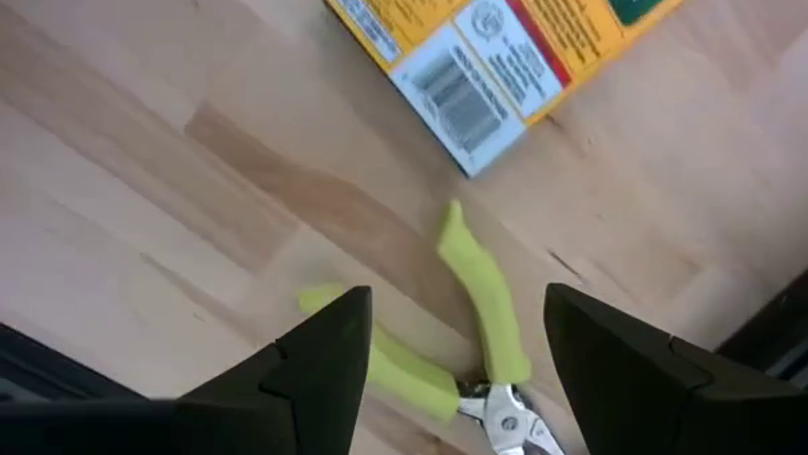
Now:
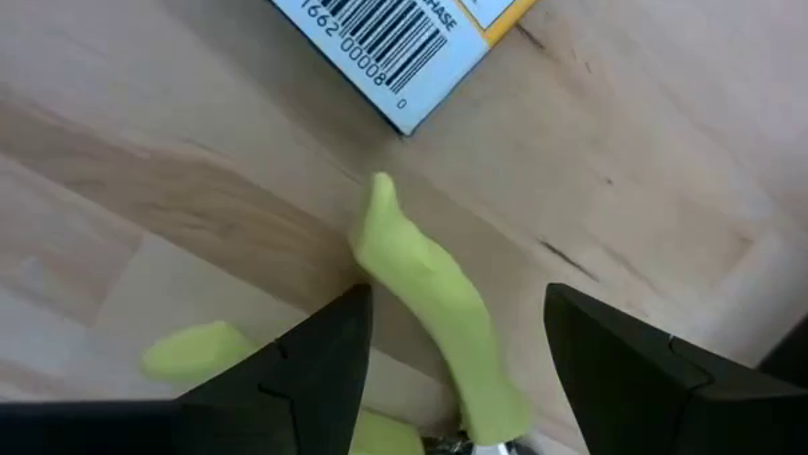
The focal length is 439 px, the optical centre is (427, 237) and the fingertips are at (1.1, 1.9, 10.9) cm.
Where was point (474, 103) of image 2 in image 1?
[515, 161]
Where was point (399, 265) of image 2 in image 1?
[461, 257]
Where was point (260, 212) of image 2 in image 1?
[374, 216]
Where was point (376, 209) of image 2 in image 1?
[451, 222]
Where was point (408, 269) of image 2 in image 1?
[466, 260]
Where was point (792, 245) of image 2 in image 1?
[731, 272]
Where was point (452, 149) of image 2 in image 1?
[498, 187]
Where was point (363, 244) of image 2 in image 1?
[441, 242]
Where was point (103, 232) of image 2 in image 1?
[277, 218]
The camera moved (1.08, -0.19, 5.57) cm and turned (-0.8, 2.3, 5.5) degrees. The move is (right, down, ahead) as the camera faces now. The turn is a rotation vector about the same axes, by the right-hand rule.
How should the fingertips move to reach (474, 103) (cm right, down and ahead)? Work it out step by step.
Same point in image 1: (515, 161)
Lens distortion: small
Corrected for the turn = (515, 161) rotated by (0.8, -2.3, -5.5) degrees = (489, 148)
Disparity in y = 148 - 103 = 45 px
Pixels from centre = 148 - 237 = -89 px
Depth = (focal length · move down - pixels from centre · move ahead) / disparity = (439 · (-0.19) - (-89) · 5.57) / 45 = (-83.41 - (-495.73)) / 45 = 412.32 / 45 = 9.2 cm
Right of the camera = (x - centre x) · depth / focal length = (474 - 427) · 9.2 / 439 = 1.0 cm
Down from the camera = (y - centre y) · depth / focal length = (103 - 237) · 9.2 / 439 = -2.8 cm
From the fingertips = (right, down, depth) - fingertips = (1.0, -2.8, 9.2) - (1.1, 1.9, 10.9) = (-0.1, -4.7, -1.7) cm
Would the fingertips close on that exact spot? no
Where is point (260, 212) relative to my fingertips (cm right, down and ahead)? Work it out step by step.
Same point in image 1: (374, 216)
Lens distortion: small
Corrected for the turn = (374, 216) rotated by (0.8, -2.3, -5.5) degrees = (354, 216)
Disparity in x = 354 - 260 = 94 px
Pixels from centre = 354 - 427 = -73 px
Depth = (focal length · move right - pixels from centre · move ahead) / disparity = (439 · 1.08 - (-73) · 5.57) / 94 = (474.12 - (-406.61)) / 94 = 880.73 / 94 = 9.4 cm
Right of the camera = (x - centre x) · depth / focal length = (260 - 427) · 9.4 / 439 = -3.6 cm
Down from the camera = (y - centre y) · depth / focal length = (212 - 237) · 9.4 / 439 = -0.5 cm
From the fingertips = (right, down, depth) - fingertips = (-3.6, -0.5, 9.4) - (1.1, 1.9, 10.9) = (-4.7, -2.4, -1.5) cm
Would the fingertips close on that exact spot? no
